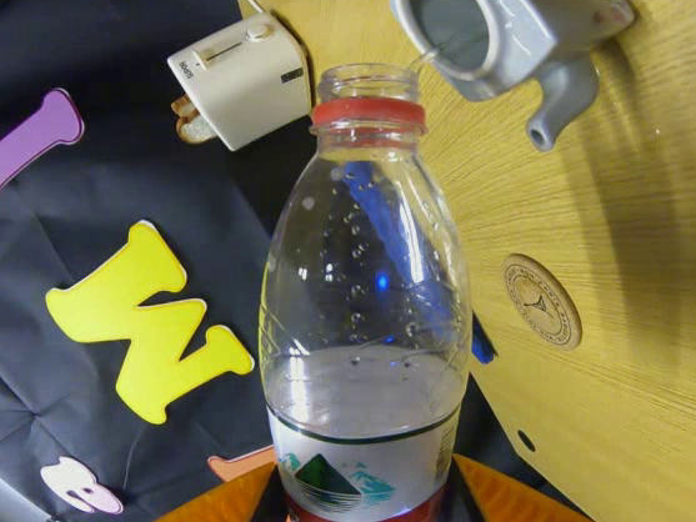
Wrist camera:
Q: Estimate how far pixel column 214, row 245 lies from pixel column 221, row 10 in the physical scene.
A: Around 50.7cm
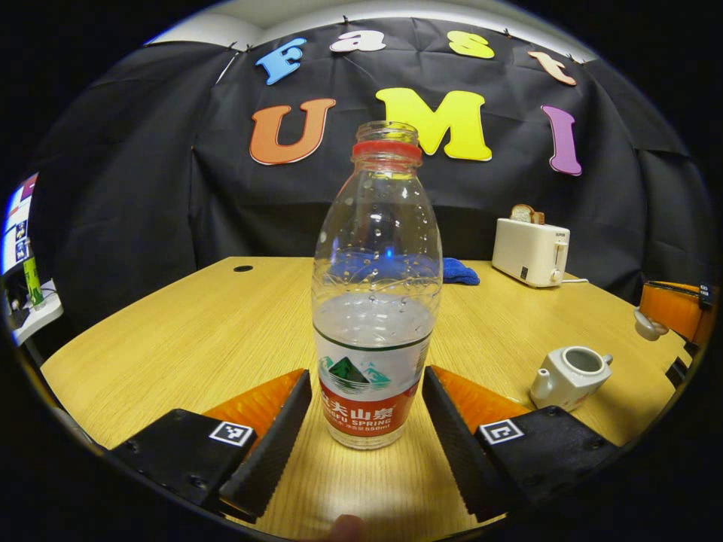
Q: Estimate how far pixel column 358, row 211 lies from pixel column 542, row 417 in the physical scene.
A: Around 12.3cm
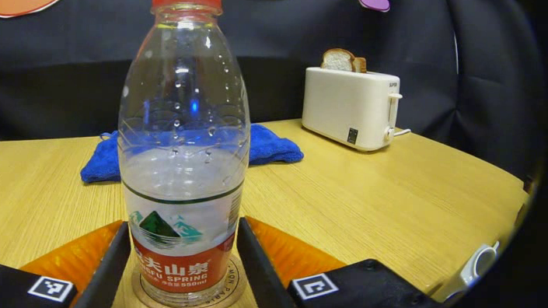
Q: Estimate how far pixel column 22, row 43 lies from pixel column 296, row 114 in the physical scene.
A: Around 65.2cm
